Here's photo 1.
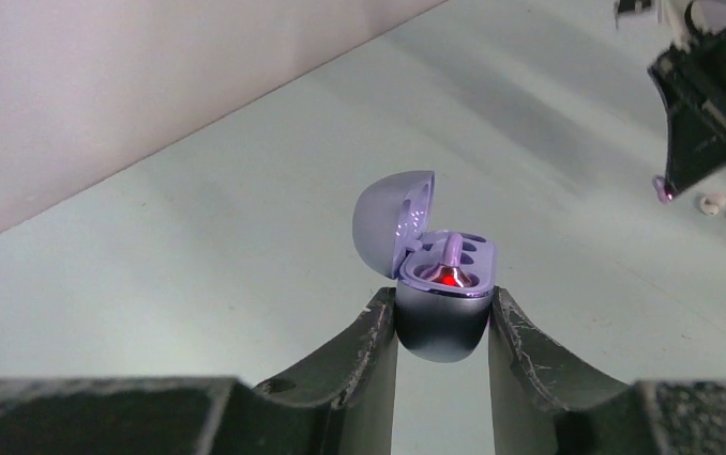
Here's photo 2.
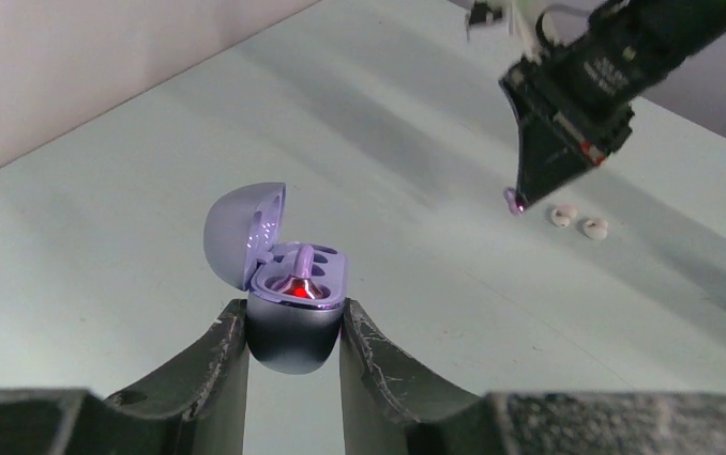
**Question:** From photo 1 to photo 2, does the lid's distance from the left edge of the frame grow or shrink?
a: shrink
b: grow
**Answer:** a

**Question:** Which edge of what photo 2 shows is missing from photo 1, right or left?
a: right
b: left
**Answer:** a

